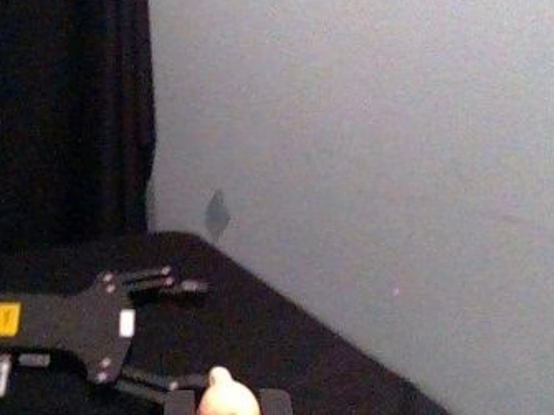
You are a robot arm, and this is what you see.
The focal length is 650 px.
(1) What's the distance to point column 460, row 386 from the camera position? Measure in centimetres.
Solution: 56.1 centimetres.
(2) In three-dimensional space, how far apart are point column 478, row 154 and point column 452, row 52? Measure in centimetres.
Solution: 8.2 centimetres.
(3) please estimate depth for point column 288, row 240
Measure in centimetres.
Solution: 74.3 centimetres.
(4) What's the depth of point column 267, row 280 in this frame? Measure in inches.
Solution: 31.3 inches.
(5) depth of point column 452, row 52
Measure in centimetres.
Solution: 52.0 centimetres.
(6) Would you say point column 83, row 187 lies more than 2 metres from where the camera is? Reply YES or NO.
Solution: NO.
